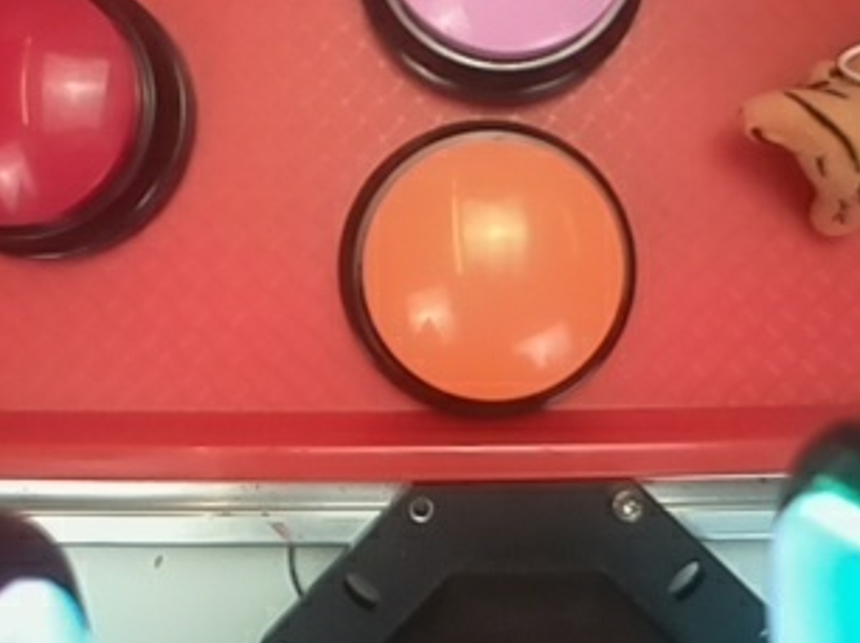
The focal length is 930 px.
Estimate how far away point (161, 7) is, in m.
0.284
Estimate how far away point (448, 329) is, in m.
0.249
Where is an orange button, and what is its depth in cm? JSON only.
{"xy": [487, 265], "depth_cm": 24.9}
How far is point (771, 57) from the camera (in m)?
0.288
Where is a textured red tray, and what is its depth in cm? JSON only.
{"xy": [99, 369], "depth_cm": 28.0}
